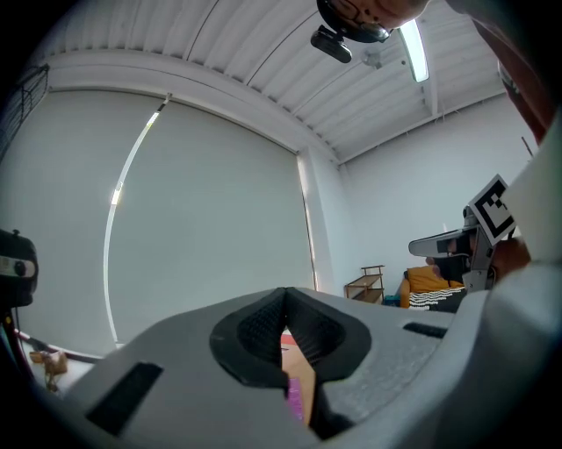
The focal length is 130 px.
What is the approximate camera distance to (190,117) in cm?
90.8

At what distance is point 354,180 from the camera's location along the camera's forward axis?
7.562 feet

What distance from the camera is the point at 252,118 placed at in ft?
4.287

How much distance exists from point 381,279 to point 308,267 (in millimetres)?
1292

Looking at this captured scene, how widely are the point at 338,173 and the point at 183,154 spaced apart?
2530mm

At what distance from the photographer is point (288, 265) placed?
4.163ft

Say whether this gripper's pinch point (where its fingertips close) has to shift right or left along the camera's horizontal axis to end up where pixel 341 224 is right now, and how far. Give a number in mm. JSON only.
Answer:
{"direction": "right", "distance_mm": 813}

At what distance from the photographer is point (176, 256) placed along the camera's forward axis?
67.4 cm

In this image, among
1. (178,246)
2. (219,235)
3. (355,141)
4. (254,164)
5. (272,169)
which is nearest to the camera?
(178,246)

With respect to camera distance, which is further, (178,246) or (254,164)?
(254,164)

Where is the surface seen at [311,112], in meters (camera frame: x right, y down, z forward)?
(0.384, -1.598, 1.541)

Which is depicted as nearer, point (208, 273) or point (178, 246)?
point (178, 246)

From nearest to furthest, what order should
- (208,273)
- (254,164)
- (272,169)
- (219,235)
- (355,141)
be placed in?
(208,273) < (219,235) < (254,164) < (272,169) < (355,141)

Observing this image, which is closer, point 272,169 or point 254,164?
point 254,164

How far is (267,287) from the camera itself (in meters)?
1.048

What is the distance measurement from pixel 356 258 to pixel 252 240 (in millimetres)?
1706

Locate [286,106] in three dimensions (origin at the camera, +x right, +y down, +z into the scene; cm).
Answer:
(2.8, -158.8, 143.3)

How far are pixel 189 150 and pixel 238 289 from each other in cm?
119.0

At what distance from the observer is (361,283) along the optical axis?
4.628 ft

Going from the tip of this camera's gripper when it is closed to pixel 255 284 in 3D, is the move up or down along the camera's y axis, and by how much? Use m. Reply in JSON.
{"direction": "down", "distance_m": 0.441}

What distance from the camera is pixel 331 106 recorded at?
4.680ft

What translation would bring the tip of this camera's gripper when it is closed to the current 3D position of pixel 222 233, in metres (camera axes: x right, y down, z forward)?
(-0.469, 0.024, 0.811)

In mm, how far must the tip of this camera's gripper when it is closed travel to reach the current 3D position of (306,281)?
1425

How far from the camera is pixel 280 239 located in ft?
4.220

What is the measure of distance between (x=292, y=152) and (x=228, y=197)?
4.518ft

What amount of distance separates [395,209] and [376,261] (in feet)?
3.029

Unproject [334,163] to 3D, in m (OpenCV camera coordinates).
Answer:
(0.999, -1.211, 2.426)
